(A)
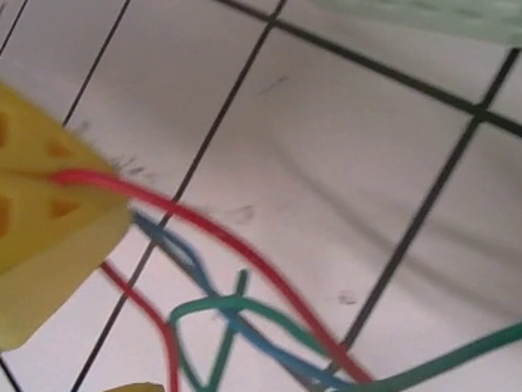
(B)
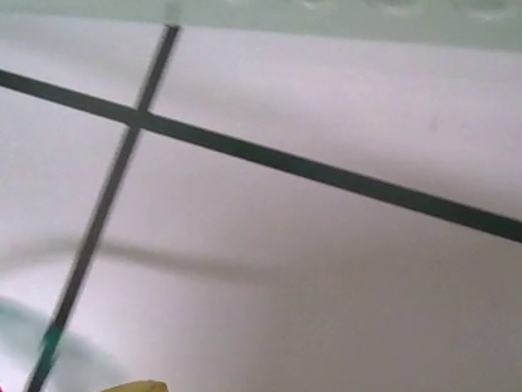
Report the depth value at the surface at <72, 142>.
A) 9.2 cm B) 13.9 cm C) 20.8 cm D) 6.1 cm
B)

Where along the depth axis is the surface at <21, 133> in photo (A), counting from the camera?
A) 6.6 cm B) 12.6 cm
B)

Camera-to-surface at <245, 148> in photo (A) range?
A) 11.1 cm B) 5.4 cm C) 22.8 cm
C)

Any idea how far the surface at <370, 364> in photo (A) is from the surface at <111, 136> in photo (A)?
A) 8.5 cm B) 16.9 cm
B)

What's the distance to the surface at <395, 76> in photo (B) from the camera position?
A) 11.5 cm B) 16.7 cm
A)

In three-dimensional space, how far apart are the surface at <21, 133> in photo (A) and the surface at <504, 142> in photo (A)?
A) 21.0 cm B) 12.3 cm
B)

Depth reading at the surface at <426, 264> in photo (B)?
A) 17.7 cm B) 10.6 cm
B)

